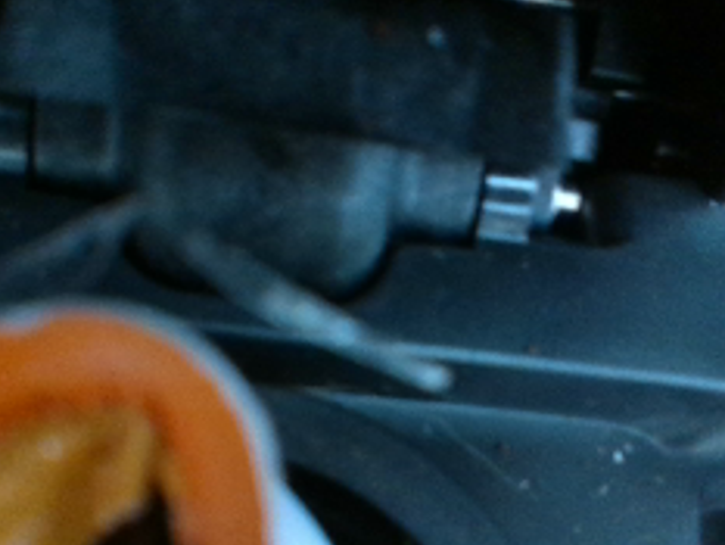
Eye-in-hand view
[request] Find the depth of the spot at (574,266). Answer in centimetres. Leave out the unit.
[reply] 8.5
[request] Estimate how far from the lens the spot at (458,300) is. Answer in centimetres. Leave out the unit.
[reply] 8.2
[request] In this picture, how far from the camera is the spot at (269,381)? Answer in centimetres. Leave out the unit.
[reply] 8.3
[request] For this image, determine the depth of the spot at (378,260). Answer in centimetres. Leave out the unit.
[reply] 8.1
[request] How far is the spot at (340,207) from where the picture was taken? Answer in centimetres. Leave out the unit.
[reply] 7.7
[request] Could you estimate how far the spot at (717,393) is from the camera? Answer in centimetres. Leave out the unit.
[reply] 8.4
